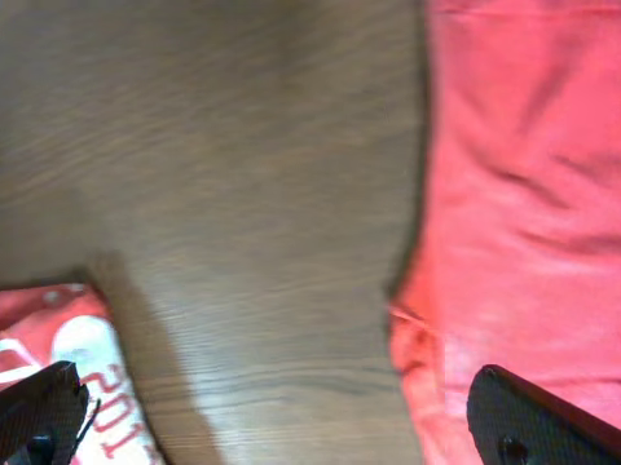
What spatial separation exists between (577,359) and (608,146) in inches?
3.83

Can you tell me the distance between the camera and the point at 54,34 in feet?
0.768

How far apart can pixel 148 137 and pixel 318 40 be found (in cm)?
11.0

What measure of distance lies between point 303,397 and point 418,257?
113mm

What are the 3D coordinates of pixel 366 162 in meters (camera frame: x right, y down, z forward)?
(0.027, -0.035, 0.210)

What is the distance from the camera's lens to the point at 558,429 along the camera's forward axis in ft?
0.231

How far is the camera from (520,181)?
0.187 metres

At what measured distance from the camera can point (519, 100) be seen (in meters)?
0.178

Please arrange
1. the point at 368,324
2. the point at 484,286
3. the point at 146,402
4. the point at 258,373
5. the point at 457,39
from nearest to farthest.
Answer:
the point at 457,39
the point at 484,286
the point at 368,324
the point at 258,373
the point at 146,402

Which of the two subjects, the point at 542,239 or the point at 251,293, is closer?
the point at 542,239

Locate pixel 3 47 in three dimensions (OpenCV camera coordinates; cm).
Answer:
(-19.2, -11.7, 24.5)

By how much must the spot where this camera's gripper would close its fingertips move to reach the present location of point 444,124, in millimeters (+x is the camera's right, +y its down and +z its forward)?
(66, -81, 93)

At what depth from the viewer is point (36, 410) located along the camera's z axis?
0.073 metres

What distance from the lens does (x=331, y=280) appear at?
0.230 meters

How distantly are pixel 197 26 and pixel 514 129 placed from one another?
16.0cm

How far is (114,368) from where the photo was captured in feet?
0.875

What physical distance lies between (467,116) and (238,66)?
0.372 feet

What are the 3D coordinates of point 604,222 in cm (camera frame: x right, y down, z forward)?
(12.3, -0.4, 18.6)

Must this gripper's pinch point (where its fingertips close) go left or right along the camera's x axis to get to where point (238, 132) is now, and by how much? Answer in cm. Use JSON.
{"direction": "left", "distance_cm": 3.0}

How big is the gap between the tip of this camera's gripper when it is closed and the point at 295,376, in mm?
164

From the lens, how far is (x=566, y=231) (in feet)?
0.623

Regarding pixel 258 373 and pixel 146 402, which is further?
pixel 146 402

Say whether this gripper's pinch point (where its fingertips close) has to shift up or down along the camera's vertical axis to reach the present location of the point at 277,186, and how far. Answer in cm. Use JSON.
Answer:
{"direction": "up", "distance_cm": 5.9}

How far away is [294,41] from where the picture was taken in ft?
0.668

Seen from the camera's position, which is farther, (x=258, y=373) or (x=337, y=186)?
(x=258, y=373)

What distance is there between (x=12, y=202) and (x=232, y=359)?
7.38 inches

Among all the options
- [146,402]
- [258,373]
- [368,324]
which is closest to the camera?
[368,324]
